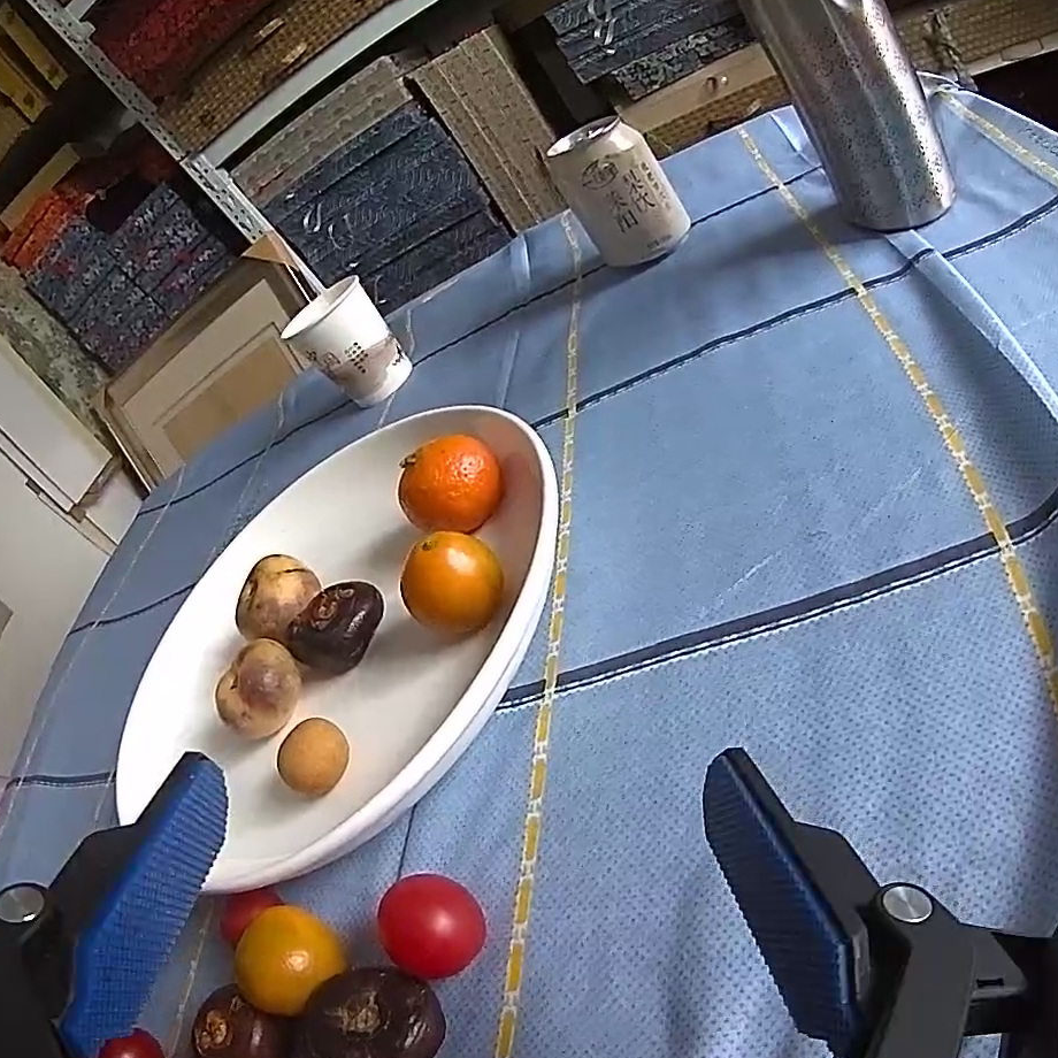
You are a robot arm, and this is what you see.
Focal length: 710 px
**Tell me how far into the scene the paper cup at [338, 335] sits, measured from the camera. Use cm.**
approximately 48.1 cm

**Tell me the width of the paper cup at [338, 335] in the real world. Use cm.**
approximately 5.8 cm

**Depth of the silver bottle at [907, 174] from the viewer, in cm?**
approximately 25.9 cm

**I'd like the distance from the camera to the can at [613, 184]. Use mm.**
approximately 373 mm

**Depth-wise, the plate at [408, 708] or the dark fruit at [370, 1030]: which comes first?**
the dark fruit

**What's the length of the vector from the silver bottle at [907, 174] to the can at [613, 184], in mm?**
approximately 176 mm

